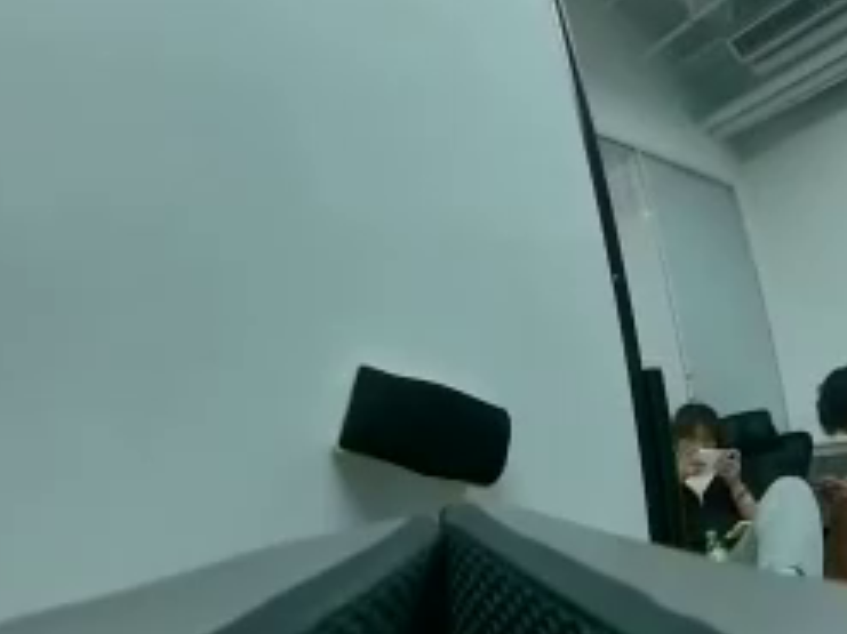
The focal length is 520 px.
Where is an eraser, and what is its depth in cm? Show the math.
Pixel: (420, 426)
Endpoints: (417, 470), (439, 380)
Span in the image = sqrt((439 - 417)^2 + (470 - 380)^2) = 93 px
Physical span: about 5.6 cm
Depth = focal length * physical span / span in the image = 520 * 5.6 / 93 = 31.3 cm
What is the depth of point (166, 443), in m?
0.257
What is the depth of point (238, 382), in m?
0.288
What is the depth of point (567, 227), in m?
0.470
